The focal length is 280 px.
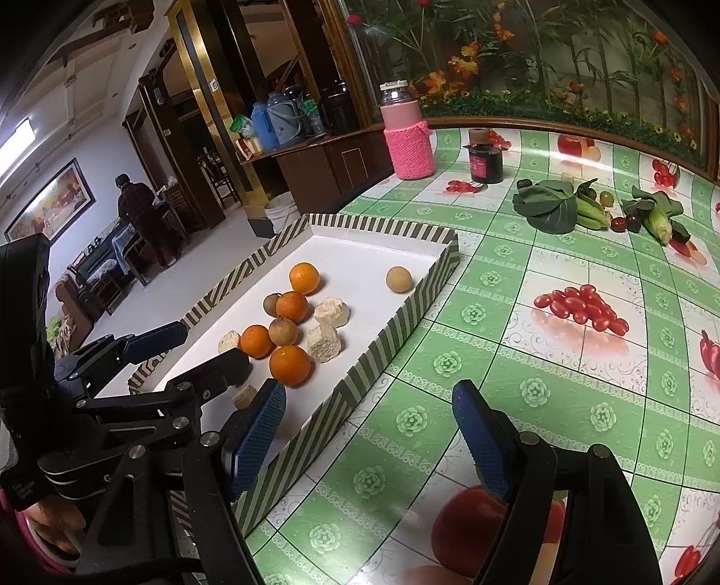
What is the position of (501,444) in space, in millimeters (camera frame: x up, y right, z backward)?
(-40, 40, -69)

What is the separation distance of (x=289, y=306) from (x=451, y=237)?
166 millimetres

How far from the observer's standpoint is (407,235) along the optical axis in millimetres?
285

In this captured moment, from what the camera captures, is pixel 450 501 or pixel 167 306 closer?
pixel 450 501

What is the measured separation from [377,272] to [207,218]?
3777mm

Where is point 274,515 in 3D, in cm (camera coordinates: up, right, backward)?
(-13.8, -6.2, -14.0)

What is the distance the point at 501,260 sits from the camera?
25.7cm

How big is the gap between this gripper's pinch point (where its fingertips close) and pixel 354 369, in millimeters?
40

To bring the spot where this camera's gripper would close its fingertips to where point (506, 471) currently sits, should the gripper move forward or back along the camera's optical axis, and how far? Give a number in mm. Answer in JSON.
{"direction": "back", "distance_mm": 68}

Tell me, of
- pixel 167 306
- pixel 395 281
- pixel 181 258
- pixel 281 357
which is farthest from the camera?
pixel 181 258

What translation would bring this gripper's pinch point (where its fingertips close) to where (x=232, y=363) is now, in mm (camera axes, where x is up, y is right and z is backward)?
(7, -76, -10)

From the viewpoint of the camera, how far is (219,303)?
302 mm

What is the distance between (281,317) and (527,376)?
209 mm

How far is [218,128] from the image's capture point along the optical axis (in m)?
1.580

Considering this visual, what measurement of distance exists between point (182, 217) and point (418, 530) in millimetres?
4229

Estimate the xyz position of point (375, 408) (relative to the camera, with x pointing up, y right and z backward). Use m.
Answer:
(-0.068, 0.005, -0.184)

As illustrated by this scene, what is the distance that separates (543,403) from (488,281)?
0.128 metres

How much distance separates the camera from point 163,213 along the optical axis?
8.979 ft

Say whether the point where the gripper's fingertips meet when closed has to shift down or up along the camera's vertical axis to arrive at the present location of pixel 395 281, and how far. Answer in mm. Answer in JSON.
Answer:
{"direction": "up", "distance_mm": 62}

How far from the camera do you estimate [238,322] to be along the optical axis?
29.1 centimetres

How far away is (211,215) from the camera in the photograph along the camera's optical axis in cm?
319.1

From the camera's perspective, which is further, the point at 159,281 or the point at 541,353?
the point at 159,281

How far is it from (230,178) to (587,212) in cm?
248.8

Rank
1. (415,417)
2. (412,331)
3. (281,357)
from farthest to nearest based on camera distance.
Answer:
(412,331) → (281,357) → (415,417)

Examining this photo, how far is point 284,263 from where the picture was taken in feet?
1.163

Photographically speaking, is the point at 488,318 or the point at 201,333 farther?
the point at 201,333

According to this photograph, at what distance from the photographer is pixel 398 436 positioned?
0.166m
